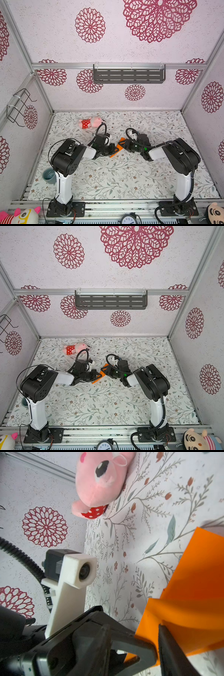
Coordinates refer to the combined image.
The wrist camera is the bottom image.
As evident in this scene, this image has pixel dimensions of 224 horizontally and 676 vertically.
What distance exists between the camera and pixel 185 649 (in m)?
0.08

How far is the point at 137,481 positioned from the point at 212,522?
15.5 centimetres

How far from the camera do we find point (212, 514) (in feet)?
0.27

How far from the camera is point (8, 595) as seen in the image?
1.988 feet

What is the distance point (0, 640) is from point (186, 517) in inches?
8.80

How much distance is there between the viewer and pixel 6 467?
0.57 metres

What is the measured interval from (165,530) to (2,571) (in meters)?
0.68

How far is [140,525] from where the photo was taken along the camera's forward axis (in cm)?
17.9

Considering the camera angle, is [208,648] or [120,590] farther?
[120,590]

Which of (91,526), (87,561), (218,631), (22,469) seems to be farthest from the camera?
(22,469)

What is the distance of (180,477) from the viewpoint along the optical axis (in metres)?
0.12

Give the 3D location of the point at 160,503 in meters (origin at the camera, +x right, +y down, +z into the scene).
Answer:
(0.059, -0.069, 0.142)

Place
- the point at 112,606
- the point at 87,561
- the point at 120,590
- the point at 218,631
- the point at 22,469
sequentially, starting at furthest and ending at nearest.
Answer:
the point at 22,469, the point at 112,606, the point at 120,590, the point at 87,561, the point at 218,631

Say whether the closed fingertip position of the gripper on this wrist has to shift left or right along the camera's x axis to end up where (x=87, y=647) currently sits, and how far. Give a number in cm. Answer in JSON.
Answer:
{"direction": "left", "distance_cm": 3.9}

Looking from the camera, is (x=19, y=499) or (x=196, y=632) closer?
(x=196, y=632)

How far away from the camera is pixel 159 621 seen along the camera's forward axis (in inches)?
3.73

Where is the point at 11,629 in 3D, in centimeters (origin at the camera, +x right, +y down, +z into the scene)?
(-11.2, 6.9, 16.8)

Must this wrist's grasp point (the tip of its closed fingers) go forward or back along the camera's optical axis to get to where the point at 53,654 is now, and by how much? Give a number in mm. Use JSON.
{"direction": "forward", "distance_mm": 23}

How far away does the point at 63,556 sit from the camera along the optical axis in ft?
0.44

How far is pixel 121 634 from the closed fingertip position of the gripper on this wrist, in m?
0.04

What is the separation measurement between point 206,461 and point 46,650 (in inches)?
7.90

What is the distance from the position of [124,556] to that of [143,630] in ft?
0.41

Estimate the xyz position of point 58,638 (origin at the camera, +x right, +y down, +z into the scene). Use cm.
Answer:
(-4.8, 6.6, 13.0)

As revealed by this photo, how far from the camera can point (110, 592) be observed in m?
0.26

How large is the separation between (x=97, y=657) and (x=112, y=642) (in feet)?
0.20

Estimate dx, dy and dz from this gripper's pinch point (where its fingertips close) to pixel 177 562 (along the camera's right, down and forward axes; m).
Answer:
(0.046, -0.050, 0.017)

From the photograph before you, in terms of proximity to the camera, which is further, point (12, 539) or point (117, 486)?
point (12, 539)
